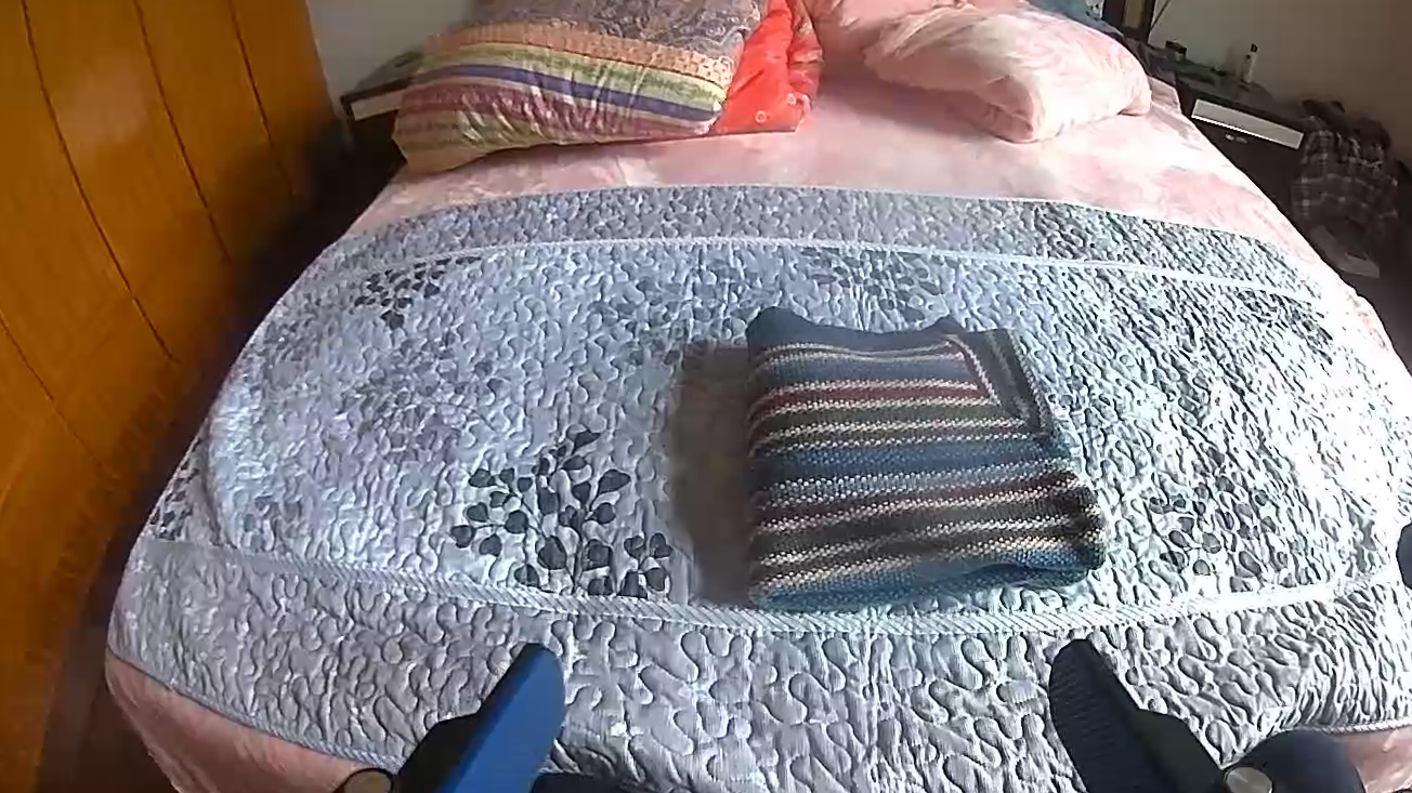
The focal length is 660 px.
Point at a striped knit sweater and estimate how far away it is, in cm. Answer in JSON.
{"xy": [911, 462], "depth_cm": 49.4}
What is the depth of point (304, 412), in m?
0.590
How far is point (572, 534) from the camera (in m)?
0.505
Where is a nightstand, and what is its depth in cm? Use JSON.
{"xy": [1259, 130], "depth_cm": 147.2}
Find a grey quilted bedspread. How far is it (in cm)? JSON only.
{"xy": [471, 443], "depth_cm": 56.0}
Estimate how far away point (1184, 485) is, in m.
0.549
